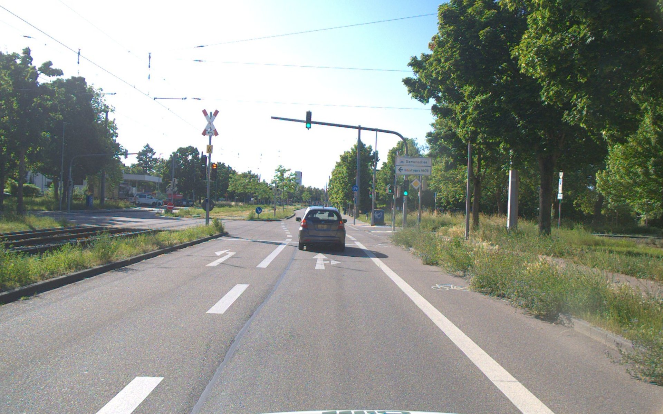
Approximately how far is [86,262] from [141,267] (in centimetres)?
145

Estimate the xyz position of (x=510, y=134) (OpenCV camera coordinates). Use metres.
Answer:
(6.04, -2.30, 19.40)

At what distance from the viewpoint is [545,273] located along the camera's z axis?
9378 mm

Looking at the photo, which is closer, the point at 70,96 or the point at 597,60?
the point at 597,60

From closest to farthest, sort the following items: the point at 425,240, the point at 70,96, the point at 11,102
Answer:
1. the point at 425,240
2. the point at 11,102
3. the point at 70,96

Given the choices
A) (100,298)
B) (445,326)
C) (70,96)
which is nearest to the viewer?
(445,326)

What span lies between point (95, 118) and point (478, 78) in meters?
51.7

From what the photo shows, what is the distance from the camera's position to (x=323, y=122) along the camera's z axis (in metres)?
28.3

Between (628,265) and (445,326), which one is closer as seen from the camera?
(445,326)

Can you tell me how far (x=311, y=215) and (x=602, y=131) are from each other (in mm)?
10476

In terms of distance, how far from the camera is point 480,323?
25.2ft

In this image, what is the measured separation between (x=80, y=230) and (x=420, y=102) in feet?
61.0

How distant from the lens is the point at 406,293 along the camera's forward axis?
10.2m

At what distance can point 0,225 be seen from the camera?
22.7 m

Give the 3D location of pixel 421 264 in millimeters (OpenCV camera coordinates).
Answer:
(2463, 1672, 16164)

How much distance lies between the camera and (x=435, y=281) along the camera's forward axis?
1205 centimetres

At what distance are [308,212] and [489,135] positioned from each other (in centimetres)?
700

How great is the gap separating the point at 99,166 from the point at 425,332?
6067 centimetres

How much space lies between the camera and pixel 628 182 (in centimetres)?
3043

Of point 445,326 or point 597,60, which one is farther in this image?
point 597,60

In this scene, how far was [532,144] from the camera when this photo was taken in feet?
64.6

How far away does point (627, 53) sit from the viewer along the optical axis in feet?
33.8

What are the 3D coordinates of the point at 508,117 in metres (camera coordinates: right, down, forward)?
(6.24, -3.00, 20.34)
